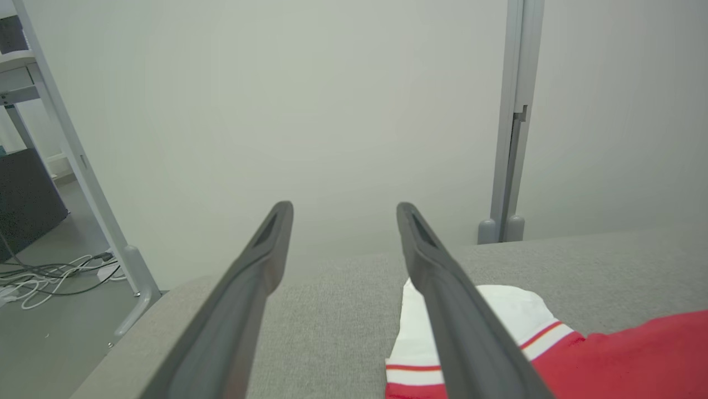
(1) Does the camera see the point at <660, 168> from a shorter distance than the point at <325, 368>?
Solution: No.
(2) I need to know which is nearer the camera, the point at <647, 246> or the point at <387, 346>.
Solution: point at <387, 346>
(3) The point at <581, 277> and the point at <324, 227>: which one is nearer to the camera?
Solution: point at <581, 277>
(4) What's the camera depth reading for the point at <245, 219> in cm?
Solution: 71.5
(5) The point at <647, 246> from the point at <324, 227>, distance in cm?
Solution: 58.7
